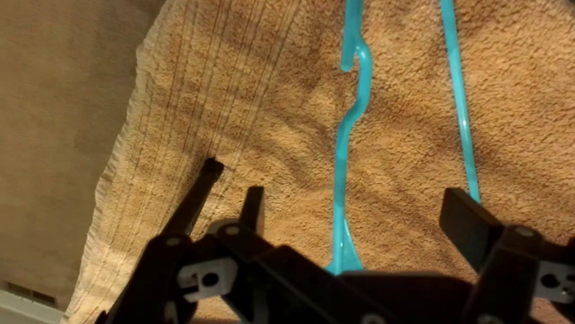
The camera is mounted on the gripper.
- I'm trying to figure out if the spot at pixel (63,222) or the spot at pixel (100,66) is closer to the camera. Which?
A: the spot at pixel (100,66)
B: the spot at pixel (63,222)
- A
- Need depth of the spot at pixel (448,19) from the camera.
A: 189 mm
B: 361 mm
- A
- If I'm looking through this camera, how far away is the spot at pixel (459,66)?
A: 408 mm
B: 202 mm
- B
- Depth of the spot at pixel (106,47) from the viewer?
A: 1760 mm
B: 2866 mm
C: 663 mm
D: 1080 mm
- D
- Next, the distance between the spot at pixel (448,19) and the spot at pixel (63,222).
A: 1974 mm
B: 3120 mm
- A
